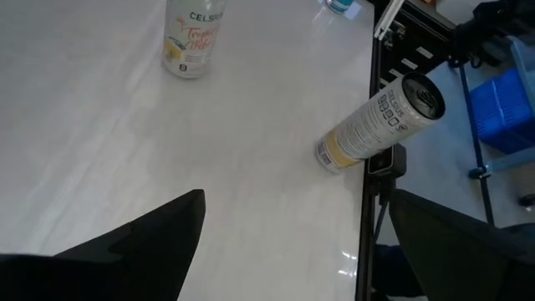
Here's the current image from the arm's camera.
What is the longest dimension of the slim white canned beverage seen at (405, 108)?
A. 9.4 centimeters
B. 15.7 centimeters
B.

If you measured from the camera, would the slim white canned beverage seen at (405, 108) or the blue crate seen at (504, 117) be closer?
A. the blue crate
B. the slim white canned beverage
B.

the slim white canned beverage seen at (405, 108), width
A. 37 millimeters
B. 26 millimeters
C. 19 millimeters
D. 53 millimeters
D.

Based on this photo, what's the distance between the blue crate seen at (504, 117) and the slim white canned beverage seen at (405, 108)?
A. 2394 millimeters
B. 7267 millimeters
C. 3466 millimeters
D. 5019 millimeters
A.

